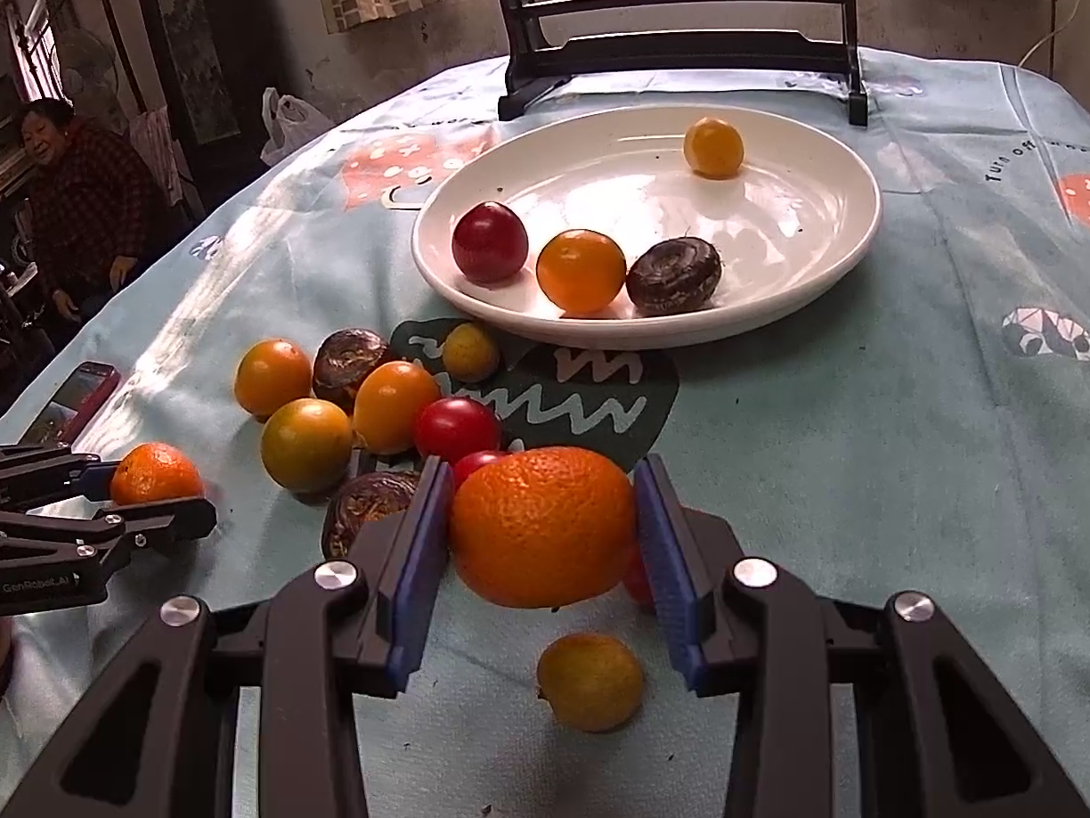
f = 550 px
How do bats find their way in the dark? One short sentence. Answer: Many bats use echolocation, listening for echoes of their own calls.
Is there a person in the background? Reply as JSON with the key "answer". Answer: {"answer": "yes"}
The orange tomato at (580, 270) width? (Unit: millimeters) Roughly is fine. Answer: 38
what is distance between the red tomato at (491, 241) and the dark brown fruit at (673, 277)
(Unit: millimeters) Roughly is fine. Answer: 94
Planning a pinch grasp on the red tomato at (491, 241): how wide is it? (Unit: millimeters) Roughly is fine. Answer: 40
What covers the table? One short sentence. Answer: The table is covered with a light blue patterned cloth.
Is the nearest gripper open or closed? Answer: Closed around an orange fruit
